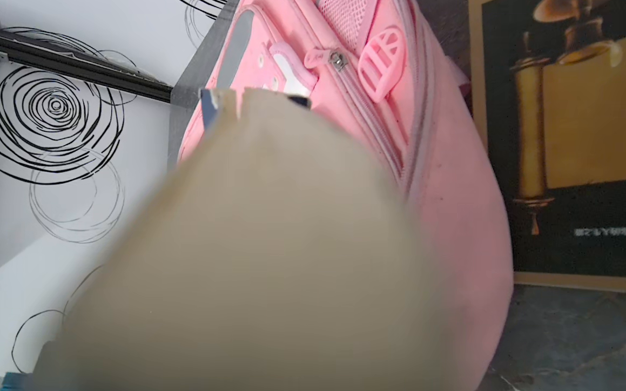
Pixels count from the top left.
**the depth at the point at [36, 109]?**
71.3 cm

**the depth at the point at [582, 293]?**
19.2 cm

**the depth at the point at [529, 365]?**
20.3 cm

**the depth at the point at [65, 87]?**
76.0 cm

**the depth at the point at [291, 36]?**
32.8 cm

